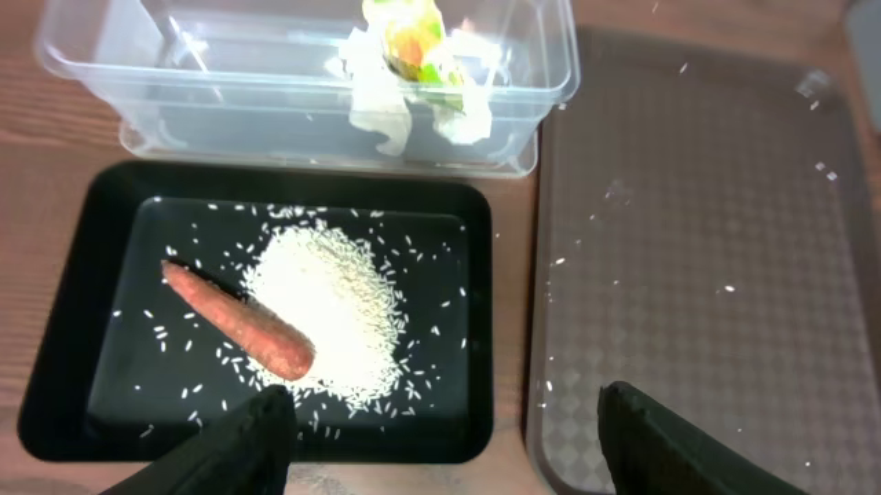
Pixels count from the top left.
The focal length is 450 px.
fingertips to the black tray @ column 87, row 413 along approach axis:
5.5 inches.
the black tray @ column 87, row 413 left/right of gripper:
Left.
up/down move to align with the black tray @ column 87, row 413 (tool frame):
5.9 inches down.
